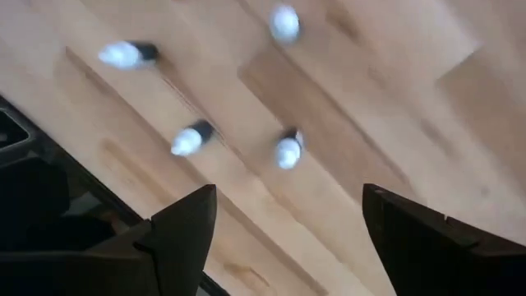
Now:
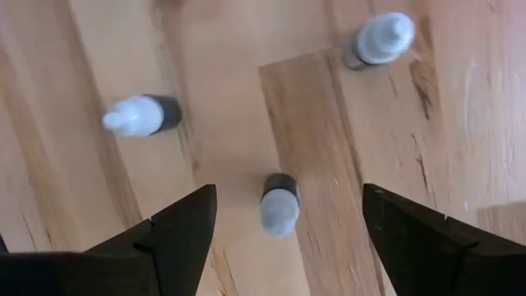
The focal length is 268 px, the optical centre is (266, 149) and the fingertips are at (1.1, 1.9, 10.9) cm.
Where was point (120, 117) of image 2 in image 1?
[178, 148]
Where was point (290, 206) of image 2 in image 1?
[293, 148]
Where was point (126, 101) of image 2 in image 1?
[178, 137]
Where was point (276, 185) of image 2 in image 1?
[282, 137]
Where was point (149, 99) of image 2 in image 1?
[190, 131]
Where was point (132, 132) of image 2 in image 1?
[189, 153]
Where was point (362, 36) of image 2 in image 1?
[276, 23]
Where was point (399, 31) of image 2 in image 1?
[287, 11]
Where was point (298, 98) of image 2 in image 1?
[271, 80]
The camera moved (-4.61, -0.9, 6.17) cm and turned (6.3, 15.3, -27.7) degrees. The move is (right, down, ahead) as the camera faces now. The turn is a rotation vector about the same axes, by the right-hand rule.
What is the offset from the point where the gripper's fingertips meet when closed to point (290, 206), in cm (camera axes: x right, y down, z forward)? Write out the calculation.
Same point in image 1: (293, 148)
Lens distortion: small
With the camera's turn undone = (293, 148) rotated by (-6.3, -15.3, 27.7) degrees = (214, 172)
Parallax in x = 214 - 290 = -76 px
Pixels from centre = 214 - 266 = -52 px
Depth = (focal length * move right - pixels from centre * move ahead) / parallax = (268 * (-4.61) - (-52) * 6.17) / (-76) = (-1235.48 - (-320.84)) / (-76) = -914.64 / (-76) = 12.0 cm
Right of the camera = (x - centre x) * depth / focal length = (290 - 266) * 12.0 / 268 = 1.1 cm
Down from the camera = (y - centre y) * depth / focal length = (206 - 149) * 12.0 / 268 = 2.6 cm
Offset = (right, down, depth) - fingertips = (1.1, 2.6, 12.0) - (1.1, 1.9, 10.9) = (0.0, 0.7, 1.1) cm
Between the fingers? maybe
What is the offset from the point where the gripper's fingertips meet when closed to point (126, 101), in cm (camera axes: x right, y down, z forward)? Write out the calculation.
Same point in image 1: (178, 137)
Lens distortion: small
With the camera's turn undone = (178, 137) rotated by (-6.3, -15.3, 27.7) degrees = (104, 103)
Parallax in x = 104 - 126 = -22 px
Pixels from centre = 104 - 266 = -162 px
Depth = (focal length * move right - pixels from centre * move ahead) / parallax = (268 * (-4.61) - (-162) * 6.17) / (-22) = (-1235.48 - (-999.54)) / (-22) = -235.94 / (-22) = 10.7 cm
Right of the camera = (x - centre x) * depth / focal length = (126 - 266) * 10.7 / 268 = -5.6 cm
Down from the camera = (y - centre y) * depth / focal length = (101 - 149) * 10.7 / 268 = -1.9 cm
Offset = (right, down, depth) - fingertips = (-5.6, -1.9, 10.7) - (1.1, 1.9, 10.9) = (-6.7, -3.8, -0.2) cm
Between the fingers? no
